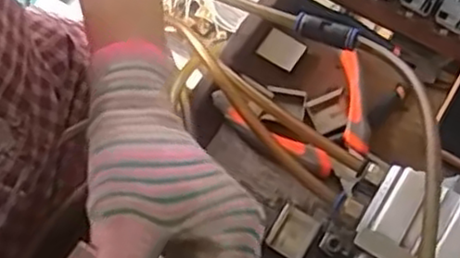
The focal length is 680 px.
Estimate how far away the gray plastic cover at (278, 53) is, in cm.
50.4
